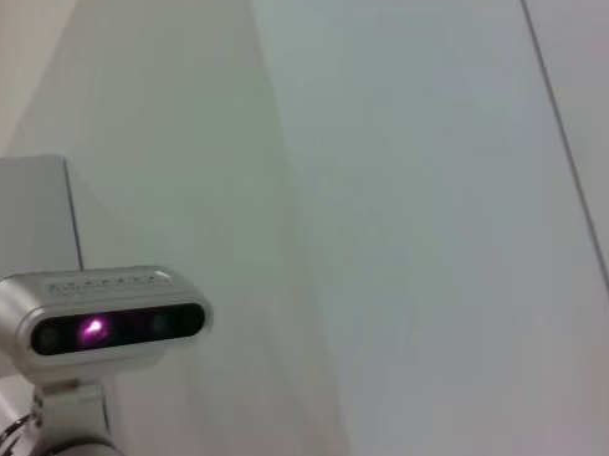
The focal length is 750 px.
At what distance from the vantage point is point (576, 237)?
0.626 metres

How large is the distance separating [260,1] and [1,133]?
2327mm

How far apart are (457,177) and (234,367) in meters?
0.859

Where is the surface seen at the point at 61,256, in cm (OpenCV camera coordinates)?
(-73.4, 8.6, 226.4)

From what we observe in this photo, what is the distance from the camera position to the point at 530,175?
0.659 meters

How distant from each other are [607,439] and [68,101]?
198.9 cm

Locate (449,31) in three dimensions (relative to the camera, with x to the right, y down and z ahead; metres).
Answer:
(0.140, -0.190, 0.730)

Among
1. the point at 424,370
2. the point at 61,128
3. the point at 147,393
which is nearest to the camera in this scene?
the point at 424,370

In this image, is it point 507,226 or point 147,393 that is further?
point 147,393

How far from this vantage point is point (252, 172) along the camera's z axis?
1.353m

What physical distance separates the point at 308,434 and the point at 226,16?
75.6cm

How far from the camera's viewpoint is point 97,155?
208.5 cm

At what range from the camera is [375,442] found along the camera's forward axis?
2.840ft

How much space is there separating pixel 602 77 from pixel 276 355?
33.65 inches

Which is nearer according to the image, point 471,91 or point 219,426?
point 471,91

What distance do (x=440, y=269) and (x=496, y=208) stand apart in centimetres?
9.7

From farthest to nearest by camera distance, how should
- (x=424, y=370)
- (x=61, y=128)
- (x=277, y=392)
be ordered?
(x=61, y=128) → (x=277, y=392) → (x=424, y=370)

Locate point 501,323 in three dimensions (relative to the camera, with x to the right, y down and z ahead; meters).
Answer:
(0.178, 0.087, 0.694)

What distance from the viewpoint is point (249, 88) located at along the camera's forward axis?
133.2 centimetres

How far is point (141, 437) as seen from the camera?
1.920m

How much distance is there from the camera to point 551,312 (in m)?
0.649

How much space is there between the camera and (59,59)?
2335 millimetres

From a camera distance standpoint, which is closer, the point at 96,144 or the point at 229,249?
the point at 229,249
